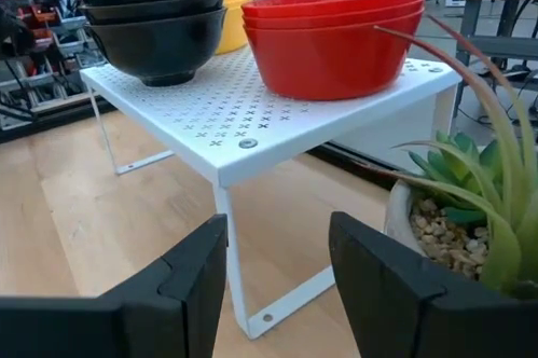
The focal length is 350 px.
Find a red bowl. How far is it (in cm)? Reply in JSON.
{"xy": [338, 63], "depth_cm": 20.6}
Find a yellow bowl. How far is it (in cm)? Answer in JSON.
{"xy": [234, 39], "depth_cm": 38.6}
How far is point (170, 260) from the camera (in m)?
0.073
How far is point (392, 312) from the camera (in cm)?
6.8
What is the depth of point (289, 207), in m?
0.360
